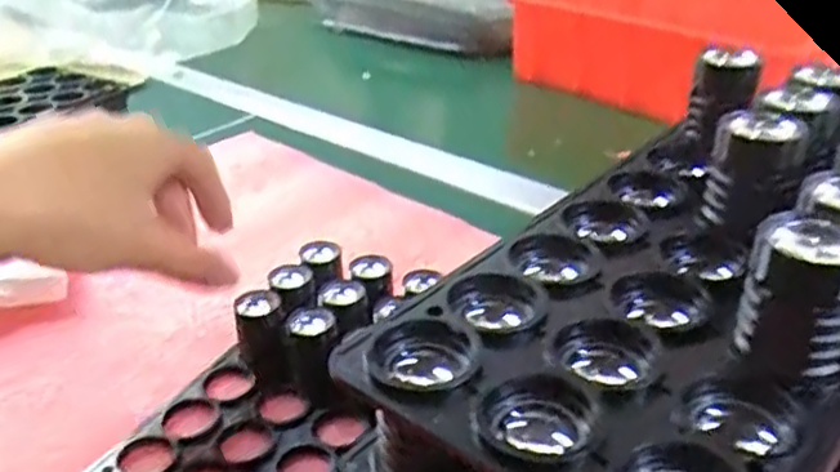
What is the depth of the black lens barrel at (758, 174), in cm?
22.2
